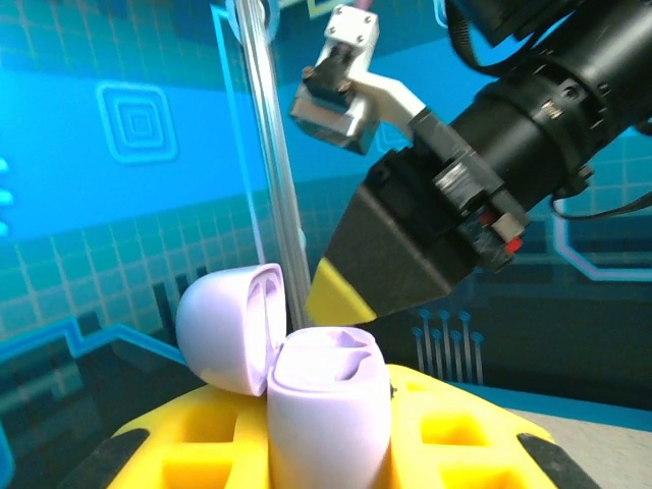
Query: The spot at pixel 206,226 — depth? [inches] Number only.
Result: 27.0
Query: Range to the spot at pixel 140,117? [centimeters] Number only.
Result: 58.8
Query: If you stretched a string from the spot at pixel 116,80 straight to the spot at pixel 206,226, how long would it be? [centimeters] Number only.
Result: 25.6
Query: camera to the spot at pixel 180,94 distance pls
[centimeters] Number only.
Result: 65.0
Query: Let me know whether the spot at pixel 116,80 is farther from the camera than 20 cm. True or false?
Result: True.
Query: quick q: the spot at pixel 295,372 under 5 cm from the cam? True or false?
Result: False.
